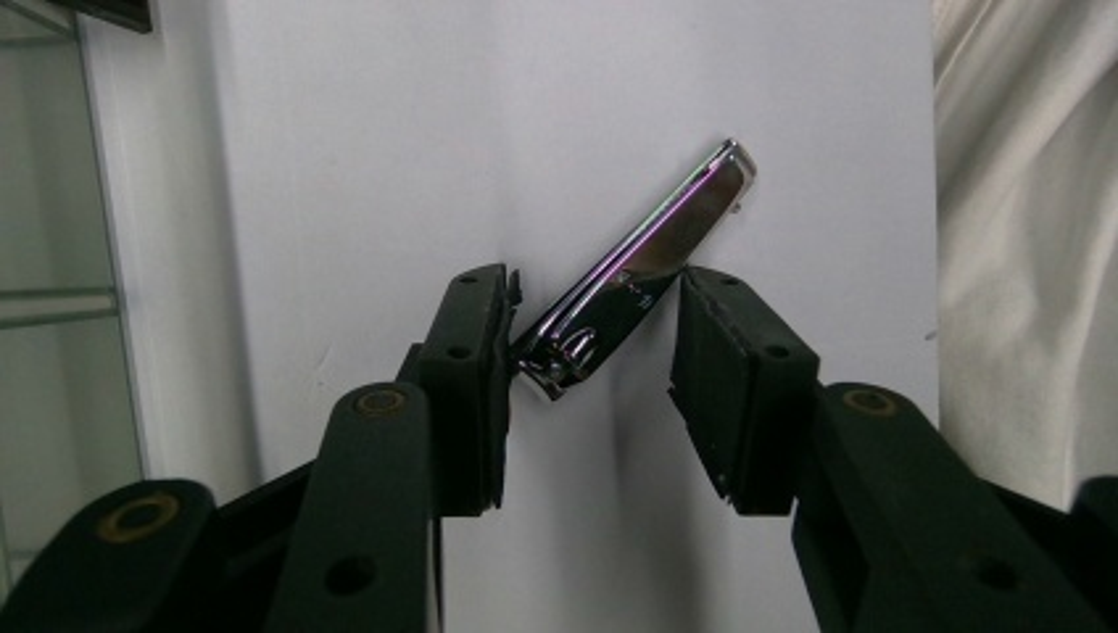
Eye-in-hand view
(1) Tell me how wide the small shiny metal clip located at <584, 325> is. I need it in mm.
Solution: 12 mm
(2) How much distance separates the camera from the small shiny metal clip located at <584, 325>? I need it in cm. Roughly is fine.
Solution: 10 cm
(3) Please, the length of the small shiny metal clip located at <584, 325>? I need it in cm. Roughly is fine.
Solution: 6 cm
